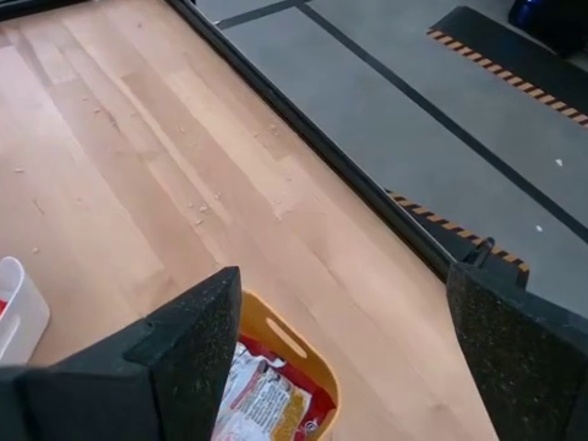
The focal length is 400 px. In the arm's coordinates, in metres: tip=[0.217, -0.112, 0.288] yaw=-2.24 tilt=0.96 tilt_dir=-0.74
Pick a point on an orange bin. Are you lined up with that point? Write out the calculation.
Orange bin: at (265, 326)
Spot straight below the gripper: (283, 421)
Offset right in the picture ~ -0.020 m
Offset up in the picture ~ 0.075 m
Picture right, in the arm's axes = (cos(yaw), sin(yaw)) = (cos(-2.24), sin(-2.24)) = (-0.620, -0.784)
Picture up, in the arm's axes = (-sin(yaw), cos(yaw)) = (0.784, -0.620)
Move = offset right * picture right + offset up * picture up = -0.020 * (-0.620, -0.784) + 0.075 * (0.784, -0.620) = (0.071, -0.031) m
New position = tip + move = (0.217, -0.112) + (0.071, -0.031) = (0.288, -0.143) m
Distance to move = sqrt(0.071**2 + (-0.031)**2) = 0.077 m
Lined up (within 0.02 m)? 0.077 >= 0.02, so no
